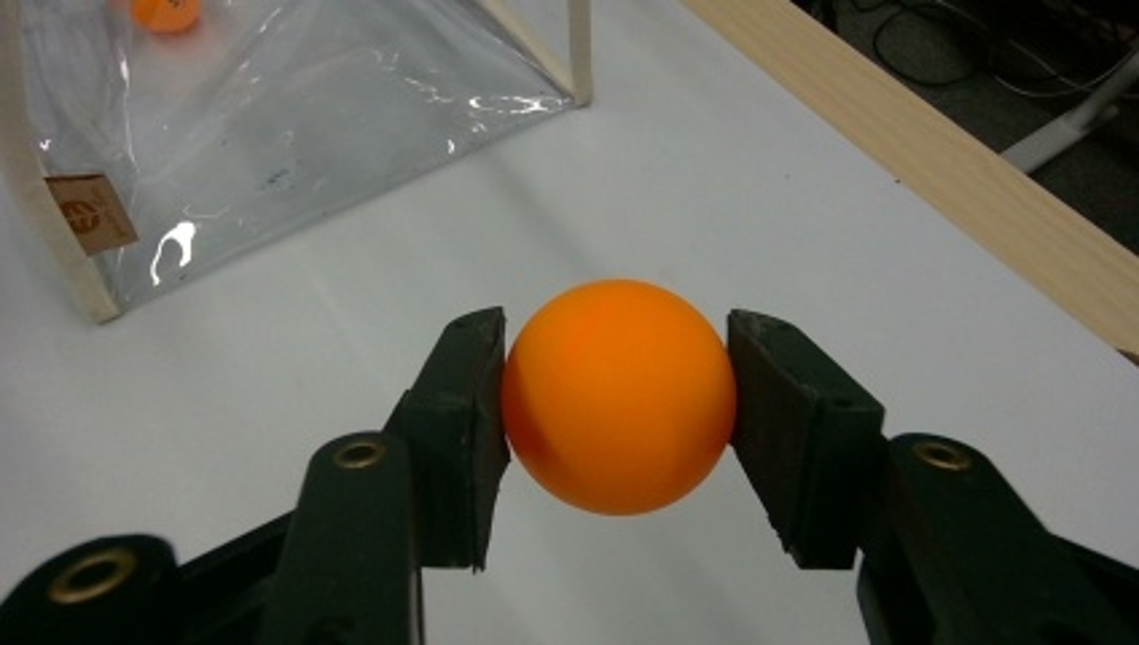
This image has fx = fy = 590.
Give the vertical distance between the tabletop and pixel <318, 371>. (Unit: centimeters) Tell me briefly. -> It's 0.0cm up.
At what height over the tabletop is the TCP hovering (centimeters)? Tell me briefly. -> The drop is 11.6cm.
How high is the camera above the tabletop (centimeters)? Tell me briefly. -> It's 21.6cm up.
